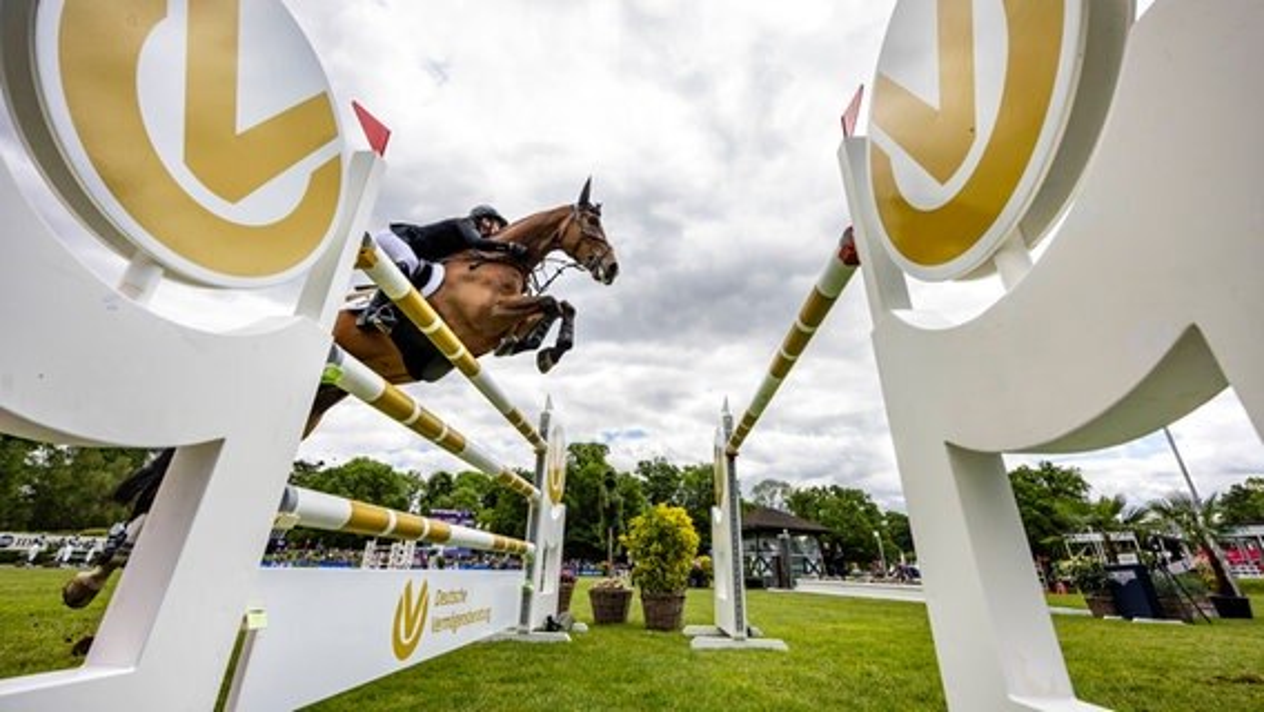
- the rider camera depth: 9.8 feet
